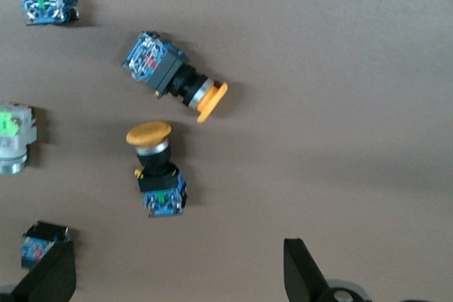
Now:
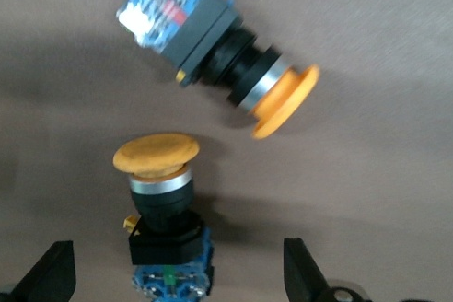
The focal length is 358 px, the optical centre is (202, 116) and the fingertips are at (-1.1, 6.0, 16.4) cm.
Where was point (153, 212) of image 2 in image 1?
[149, 164]
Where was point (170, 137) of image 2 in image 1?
[155, 124]
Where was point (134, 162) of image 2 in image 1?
[137, 138]
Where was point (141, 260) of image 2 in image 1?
[145, 188]
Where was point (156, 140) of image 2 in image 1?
[148, 126]
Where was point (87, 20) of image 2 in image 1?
[104, 62]
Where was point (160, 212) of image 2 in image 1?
[153, 164]
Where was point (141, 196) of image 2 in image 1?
[142, 156]
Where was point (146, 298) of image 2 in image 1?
[150, 211]
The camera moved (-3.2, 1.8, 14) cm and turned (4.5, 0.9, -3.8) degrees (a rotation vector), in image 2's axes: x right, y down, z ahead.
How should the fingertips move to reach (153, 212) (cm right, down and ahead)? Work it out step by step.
Same point in image 1: (149, 164)
Lens distortion: small
Corrected for the turn = (149, 164) rotated by (-4.5, -0.9, 3.8) degrees = (138, 189)
Parallax in y = 189 − 212 = -23 px
Pixels from centre = 189 − 116 = 73 px
Depth = (focal length × move down − pixels from centre × move ahead) ÷ parallax = (358 × 1.8 − 73 × 14) ÷ (-23) = (644.4 − 1022) ÷ (-23) = -377.6 ÷ (-23) = 16.4 cm
Right of the camera = (x − centre x) × depth ÷ focal length = (153 − 202) × 16.4 ÷ 358 = -2.2 cm
Down from the camera = (y − centre y) × depth ÷ focal length = (212 − 116) × 16.4 ÷ 358 = 4.4 cm
From the fingertips = (right, down, depth) − fingertips = (-2.2, 4.4, 16.4) − (-1.1, 6.0, 16.4) = (-1.1, -1.6, 0.0) cm
Between the fingers? maybe
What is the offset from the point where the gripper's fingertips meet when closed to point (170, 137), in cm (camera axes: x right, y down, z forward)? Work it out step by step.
Same point in image 1: (155, 124)
Lens distortion: small, but there's too little parallax to triangulate reliably
Depth ≈ 17.2 cm
Right of the camera = (x − centre x) × depth ÷ focal length = (170 − 202) × 17.2 ÷ 358 = -1.5 cm
Down from the camera = (y − centre y) × depth ÷ focal length = (137 − 116) × 17.2 ÷ 358 = 1.0 cm
From the fingertips = (right, down, depth) − fingertips = (-1.5, 1.0, 17.2) − (-1.1, 6.0, 16.4) = (-0.4, -5.0, 0.8) cm
Between the fingers? no
